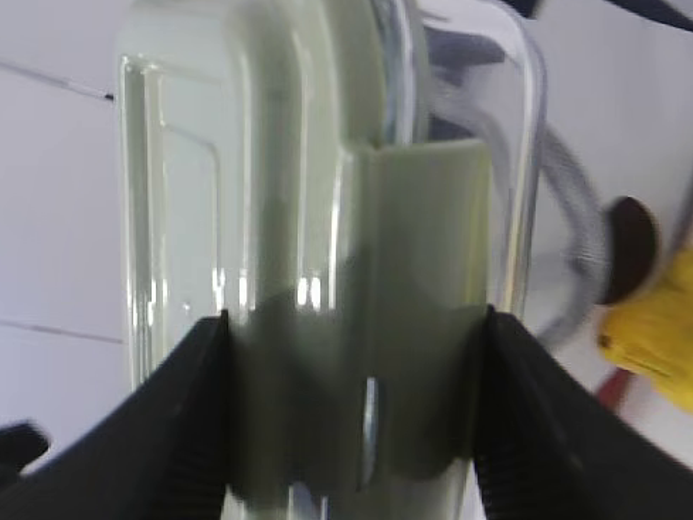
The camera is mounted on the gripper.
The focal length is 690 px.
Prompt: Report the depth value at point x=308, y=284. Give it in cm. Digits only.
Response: 10.1

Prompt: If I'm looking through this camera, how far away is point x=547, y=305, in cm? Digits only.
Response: 29.0

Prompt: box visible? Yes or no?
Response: yes

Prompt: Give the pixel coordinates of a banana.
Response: banana not visible

